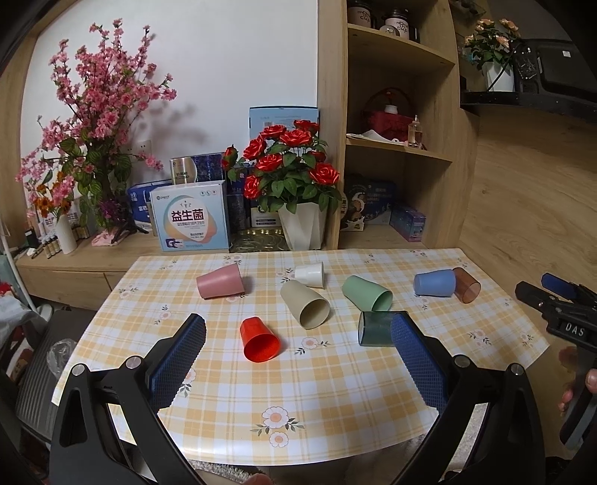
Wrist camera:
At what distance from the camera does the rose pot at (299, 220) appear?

Along the camera's viewing axis, the rose pot at (299, 220) is 69.7 cm out.

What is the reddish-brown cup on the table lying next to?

It is lying next to the blue cup.

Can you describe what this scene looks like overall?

A table with a yellow and white checked cover has several colored cups lying on their sides, with black gripper parts reaching in from the bottom edge. Behind it are flower arrangements, boxes and a wooden shelf unit. Part of another black gripper and someone's fingers show at the right edge.

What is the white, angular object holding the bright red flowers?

It is a flower pot.

